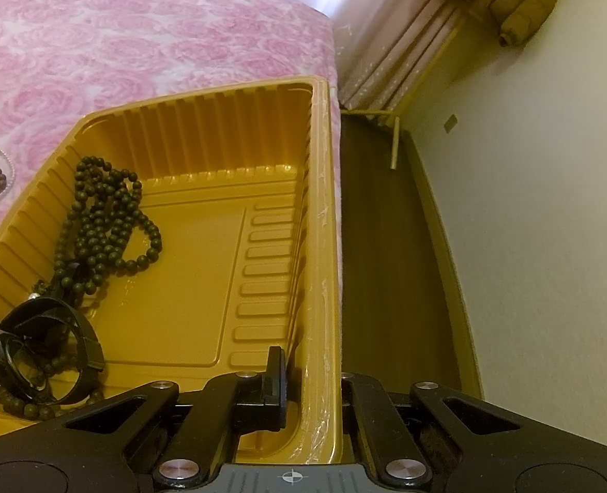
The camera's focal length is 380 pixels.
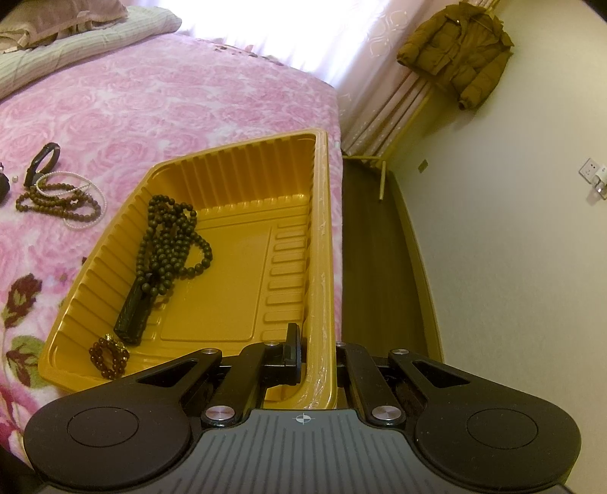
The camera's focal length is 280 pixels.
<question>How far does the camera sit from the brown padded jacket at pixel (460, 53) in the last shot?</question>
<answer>1.126 metres, roughly.</answer>
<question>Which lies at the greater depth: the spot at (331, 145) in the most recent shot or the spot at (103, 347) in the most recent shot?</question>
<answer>The spot at (331, 145) in the most recent shot.</answer>
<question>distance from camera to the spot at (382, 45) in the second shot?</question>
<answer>Around 1.318 metres.</answer>
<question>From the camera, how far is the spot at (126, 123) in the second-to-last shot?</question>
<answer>The camera is 0.280 metres from the spot at (126, 123) in the second-to-last shot.</answer>
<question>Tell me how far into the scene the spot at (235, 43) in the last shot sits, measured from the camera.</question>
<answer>It's about 1.385 metres away.</answer>
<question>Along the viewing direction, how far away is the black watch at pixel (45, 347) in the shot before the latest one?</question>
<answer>0.172 metres or so.</answer>
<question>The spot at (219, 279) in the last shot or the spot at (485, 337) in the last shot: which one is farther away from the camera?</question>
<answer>It would be the spot at (485, 337) in the last shot.</answer>
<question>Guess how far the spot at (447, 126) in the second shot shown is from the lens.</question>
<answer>Maybe 1.567 metres.</answer>
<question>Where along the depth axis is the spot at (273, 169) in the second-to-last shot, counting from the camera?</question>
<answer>Estimated at 0.295 metres.</answer>
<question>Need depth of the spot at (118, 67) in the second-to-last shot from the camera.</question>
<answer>It's about 0.441 metres away.</answer>
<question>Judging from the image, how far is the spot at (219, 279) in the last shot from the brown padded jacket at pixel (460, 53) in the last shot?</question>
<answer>1.818 metres or so.</answer>
